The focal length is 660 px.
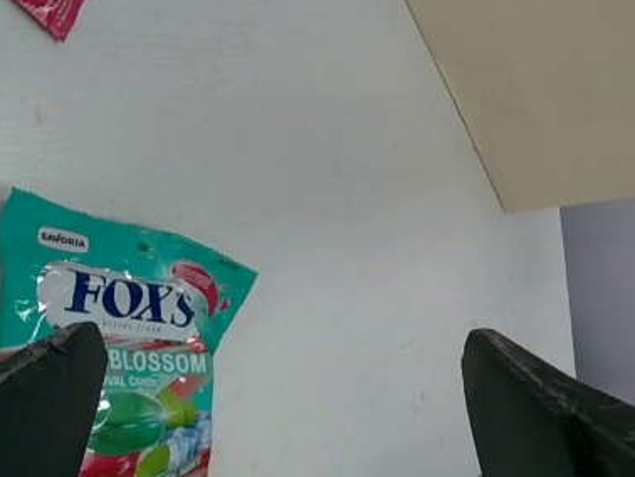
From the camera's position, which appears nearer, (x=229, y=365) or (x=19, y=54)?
(x=19, y=54)

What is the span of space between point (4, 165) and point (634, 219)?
709 millimetres

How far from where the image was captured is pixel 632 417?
0.092 metres

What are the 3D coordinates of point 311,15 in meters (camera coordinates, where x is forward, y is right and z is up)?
(0.452, -0.004, 0.150)

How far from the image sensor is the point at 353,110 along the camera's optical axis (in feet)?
1.583

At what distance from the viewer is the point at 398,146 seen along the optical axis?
1.722 feet

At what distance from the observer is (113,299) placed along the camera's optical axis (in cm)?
30.2

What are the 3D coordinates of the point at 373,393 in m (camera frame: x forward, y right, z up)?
(0.487, 0.042, -0.116)

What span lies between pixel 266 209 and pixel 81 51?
143 millimetres

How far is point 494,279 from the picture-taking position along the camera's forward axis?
0.640 m

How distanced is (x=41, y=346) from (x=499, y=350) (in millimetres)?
87

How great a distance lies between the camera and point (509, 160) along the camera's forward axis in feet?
1.961

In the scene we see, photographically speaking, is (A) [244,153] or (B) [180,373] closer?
(B) [180,373]

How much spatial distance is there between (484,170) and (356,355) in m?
0.250

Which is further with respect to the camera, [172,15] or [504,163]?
[504,163]

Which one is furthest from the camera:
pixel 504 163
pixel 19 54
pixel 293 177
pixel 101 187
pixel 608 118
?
pixel 504 163

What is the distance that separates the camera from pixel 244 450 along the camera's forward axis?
388 mm

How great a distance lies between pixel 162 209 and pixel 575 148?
1.199 feet

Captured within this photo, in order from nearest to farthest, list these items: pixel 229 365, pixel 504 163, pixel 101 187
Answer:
pixel 101 187 → pixel 229 365 → pixel 504 163

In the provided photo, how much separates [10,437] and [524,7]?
0.482 meters

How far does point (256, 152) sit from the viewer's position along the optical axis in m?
0.407

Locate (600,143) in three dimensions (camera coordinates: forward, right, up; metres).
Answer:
(0.541, 0.229, 0.077)

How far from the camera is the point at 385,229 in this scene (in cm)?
50.7
